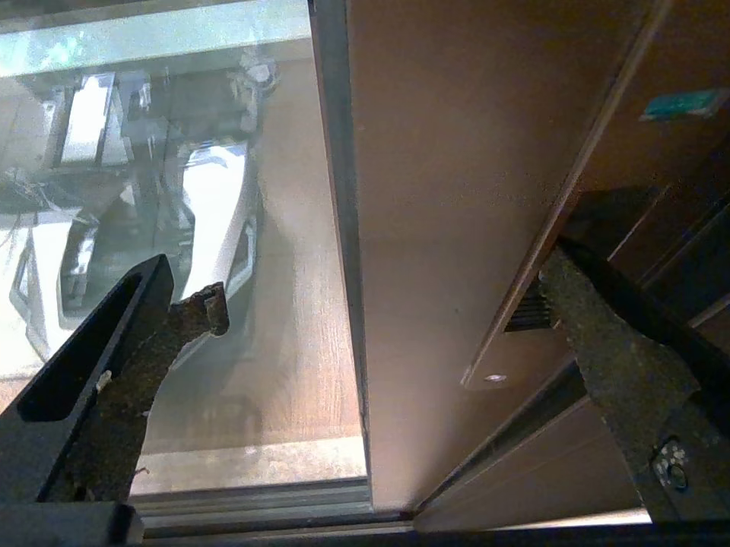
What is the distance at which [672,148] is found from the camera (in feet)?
0.329

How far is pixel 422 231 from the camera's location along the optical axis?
0.360ft

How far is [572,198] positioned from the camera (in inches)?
4.07

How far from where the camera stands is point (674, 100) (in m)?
0.093

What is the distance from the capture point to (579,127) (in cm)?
9.4

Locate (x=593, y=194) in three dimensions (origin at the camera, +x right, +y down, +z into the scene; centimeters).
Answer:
(4.6, -1.6, 10.4)

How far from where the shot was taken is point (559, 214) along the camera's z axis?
107 millimetres

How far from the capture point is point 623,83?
88 millimetres

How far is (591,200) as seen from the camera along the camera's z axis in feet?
0.345

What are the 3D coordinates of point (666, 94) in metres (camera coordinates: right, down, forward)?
(0.053, -0.032, 0.091)

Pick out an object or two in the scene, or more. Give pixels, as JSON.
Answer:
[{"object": "small round lock", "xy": [496, 377]}]
